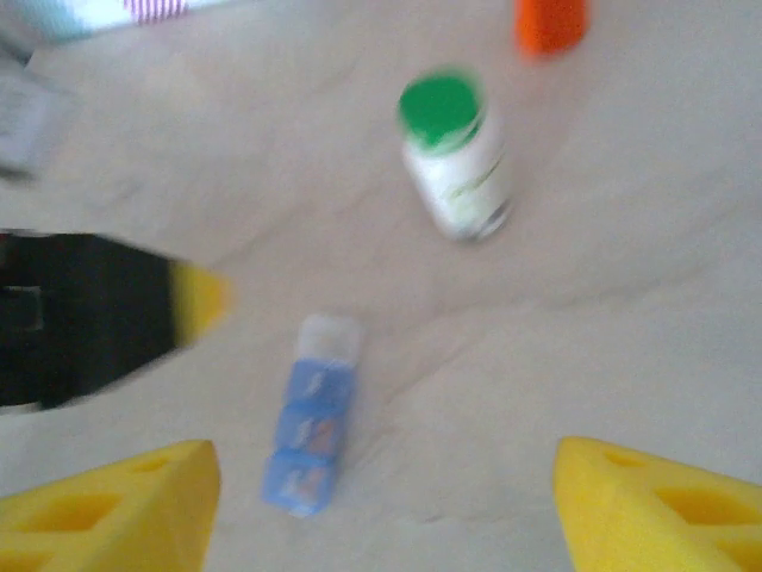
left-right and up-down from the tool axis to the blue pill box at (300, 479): left: 4.6 centimetres and down: 15.1 centimetres
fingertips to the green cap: 18.5 centimetres
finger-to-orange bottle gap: 32.9 centimetres
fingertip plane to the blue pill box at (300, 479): 12.9 centimetres
